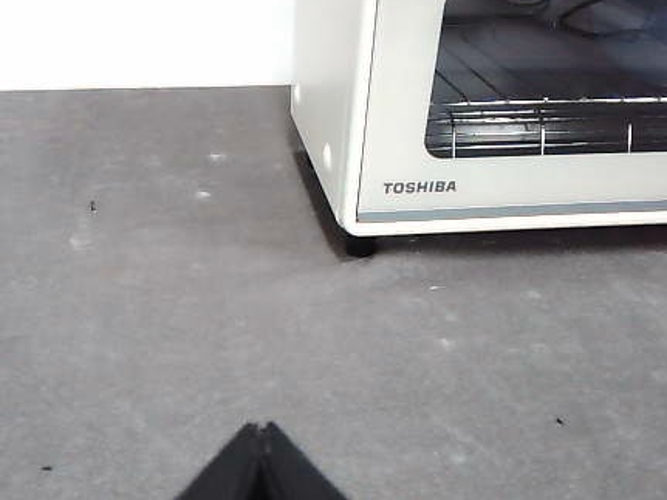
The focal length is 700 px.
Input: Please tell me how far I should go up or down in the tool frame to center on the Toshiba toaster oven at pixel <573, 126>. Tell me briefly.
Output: Shift 27 millimeters up.
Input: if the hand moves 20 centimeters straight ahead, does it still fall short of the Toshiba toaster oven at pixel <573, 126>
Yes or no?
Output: yes
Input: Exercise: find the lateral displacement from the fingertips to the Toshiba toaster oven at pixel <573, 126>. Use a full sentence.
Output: The lateral shift required before the jaws line up with the Toshiba toaster oven at pixel <573, 126> is 170 millimeters right.
